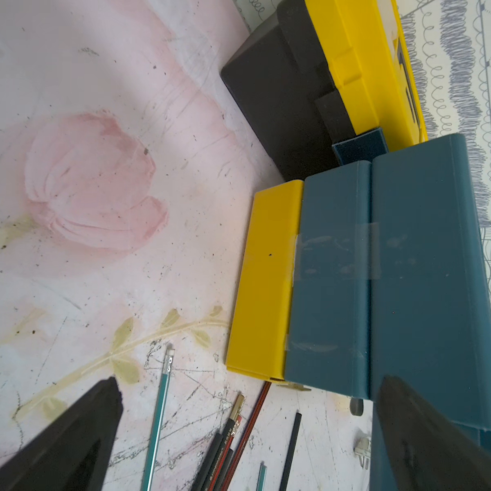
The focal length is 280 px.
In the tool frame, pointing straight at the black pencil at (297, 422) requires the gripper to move down.
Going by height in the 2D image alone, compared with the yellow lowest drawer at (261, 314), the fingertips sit lower.
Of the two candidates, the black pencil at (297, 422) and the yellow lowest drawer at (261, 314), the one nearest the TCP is the yellow lowest drawer.
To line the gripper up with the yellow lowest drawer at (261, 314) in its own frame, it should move 0.5 inches right and 4.1 inches down.
